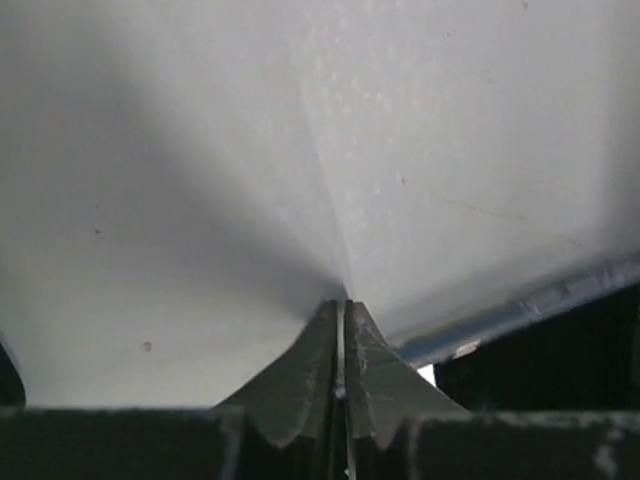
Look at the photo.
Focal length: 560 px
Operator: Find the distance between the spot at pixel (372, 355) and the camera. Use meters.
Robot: It's 0.102 meters away.
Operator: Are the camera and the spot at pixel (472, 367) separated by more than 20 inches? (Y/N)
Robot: N
